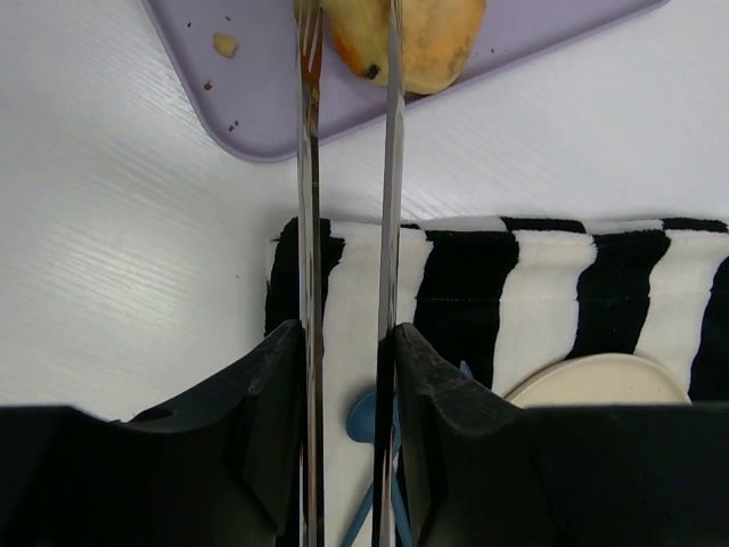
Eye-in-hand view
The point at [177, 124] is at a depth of 229 mm.
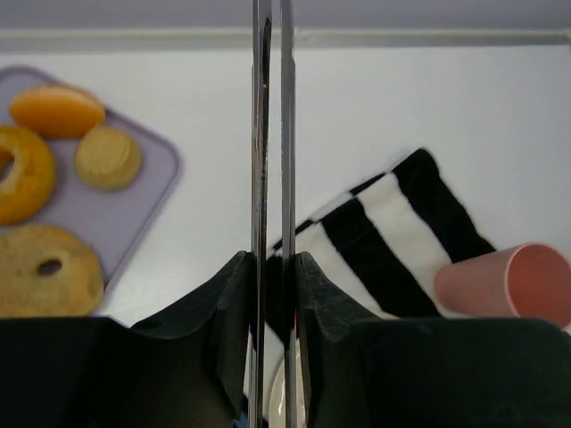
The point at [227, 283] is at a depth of 105 mm.
